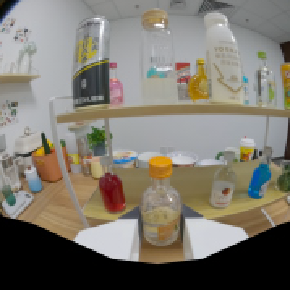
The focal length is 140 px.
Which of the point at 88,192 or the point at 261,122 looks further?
the point at 261,122

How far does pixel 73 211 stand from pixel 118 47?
7.038 ft

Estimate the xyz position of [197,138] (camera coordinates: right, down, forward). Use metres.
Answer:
(0.770, -0.091, 2.014)

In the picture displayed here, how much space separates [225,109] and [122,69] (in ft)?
6.712

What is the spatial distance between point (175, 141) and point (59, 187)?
1752 millimetres

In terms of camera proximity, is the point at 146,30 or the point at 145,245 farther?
the point at 145,245

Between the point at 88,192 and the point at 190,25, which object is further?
the point at 190,25

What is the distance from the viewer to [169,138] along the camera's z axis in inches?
81.23

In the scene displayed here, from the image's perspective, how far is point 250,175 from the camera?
0.272 m

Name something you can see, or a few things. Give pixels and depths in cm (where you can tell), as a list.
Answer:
- orange pot (49, 166): 56.4 cm
- red bottle (112, 192): 20.6 cm
- blue bottle (258, 179): 18.6 cm
- tall glass jar (158, 56)
- small clear bottle (161, 213)
- black can (91, 64): 14.9 cm

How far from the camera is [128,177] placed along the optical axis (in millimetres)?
345

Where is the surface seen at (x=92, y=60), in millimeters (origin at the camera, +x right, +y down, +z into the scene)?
(-69, -106, 149)

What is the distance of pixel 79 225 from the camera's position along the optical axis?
355mm

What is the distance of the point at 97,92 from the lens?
0.164 m

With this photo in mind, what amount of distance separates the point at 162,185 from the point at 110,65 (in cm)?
27.0

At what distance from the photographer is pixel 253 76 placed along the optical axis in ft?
5.187

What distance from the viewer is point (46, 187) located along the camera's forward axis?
1.810ft

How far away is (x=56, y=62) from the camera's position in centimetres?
92.6
